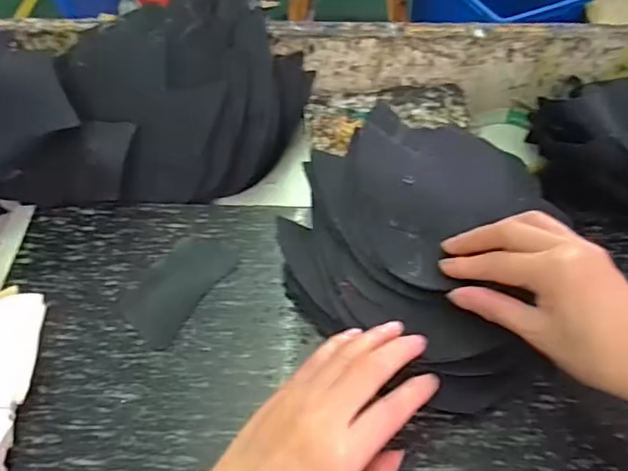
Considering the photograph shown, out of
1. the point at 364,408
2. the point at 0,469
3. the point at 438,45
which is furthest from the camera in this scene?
the point at 438,45

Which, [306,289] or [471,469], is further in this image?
[306,289]

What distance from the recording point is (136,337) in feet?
1.32

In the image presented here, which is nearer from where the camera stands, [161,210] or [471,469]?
[471,469]

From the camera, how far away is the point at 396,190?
411mm

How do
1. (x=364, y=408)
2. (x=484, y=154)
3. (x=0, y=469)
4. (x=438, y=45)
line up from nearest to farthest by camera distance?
(x=364, y=408)
(x=0, y=469)
(x=484, y=154)
(x=438, y=45)

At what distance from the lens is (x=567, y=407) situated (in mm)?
361

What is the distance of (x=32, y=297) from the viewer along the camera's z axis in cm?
40.7

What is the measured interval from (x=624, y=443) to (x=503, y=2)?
1073 millimetres

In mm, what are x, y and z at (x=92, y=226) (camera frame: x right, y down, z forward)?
(-189, -8, 467)

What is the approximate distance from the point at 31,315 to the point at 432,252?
291 millimetres

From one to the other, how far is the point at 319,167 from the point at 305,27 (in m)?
0.15

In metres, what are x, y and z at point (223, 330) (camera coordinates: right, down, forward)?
(-0.066, 0.070, 0.403)

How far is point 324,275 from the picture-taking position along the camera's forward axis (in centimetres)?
39.7

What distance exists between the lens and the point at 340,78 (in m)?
0.52

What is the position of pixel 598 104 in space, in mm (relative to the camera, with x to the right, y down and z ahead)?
(224, -103, 430)

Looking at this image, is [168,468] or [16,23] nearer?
[168,468]

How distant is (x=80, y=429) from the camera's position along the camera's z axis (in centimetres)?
36.5

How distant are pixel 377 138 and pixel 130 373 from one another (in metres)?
0.26

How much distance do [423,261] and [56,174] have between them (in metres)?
0.32

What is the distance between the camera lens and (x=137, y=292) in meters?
0.42

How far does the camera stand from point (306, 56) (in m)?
0.51

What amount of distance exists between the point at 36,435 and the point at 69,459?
0.03 metres
